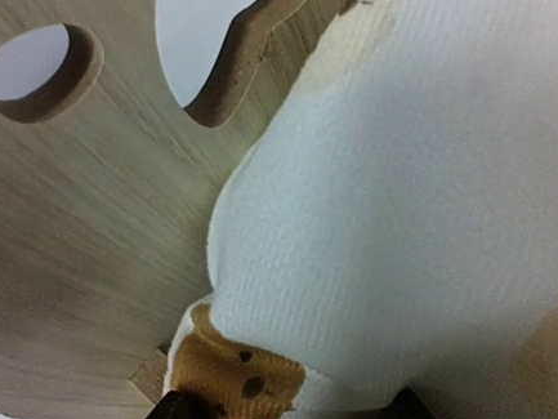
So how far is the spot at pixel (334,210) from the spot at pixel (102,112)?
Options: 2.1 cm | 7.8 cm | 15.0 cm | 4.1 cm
4.1 cm

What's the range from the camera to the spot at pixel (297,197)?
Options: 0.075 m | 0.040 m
0.075 m

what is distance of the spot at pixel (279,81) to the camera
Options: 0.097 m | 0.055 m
0.097 m

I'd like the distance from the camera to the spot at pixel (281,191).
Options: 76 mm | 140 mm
76 mm

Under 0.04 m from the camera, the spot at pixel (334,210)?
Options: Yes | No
No

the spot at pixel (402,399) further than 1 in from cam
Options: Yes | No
Yes

